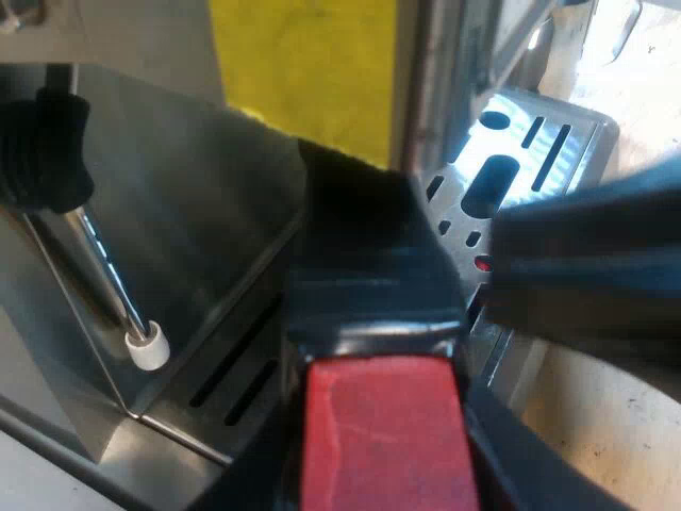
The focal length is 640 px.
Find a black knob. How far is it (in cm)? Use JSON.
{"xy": [43, 149], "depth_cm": 14.6}
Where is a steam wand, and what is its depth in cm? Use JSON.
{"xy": [106, 277], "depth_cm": 19.7}
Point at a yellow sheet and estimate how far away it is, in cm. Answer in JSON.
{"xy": [309, 64], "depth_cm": 7.8}
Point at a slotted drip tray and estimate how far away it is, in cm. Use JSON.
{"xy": [532, 149], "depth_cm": 36.5}
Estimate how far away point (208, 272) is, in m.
0.257
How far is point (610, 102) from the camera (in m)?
0.507
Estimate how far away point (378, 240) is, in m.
0.095
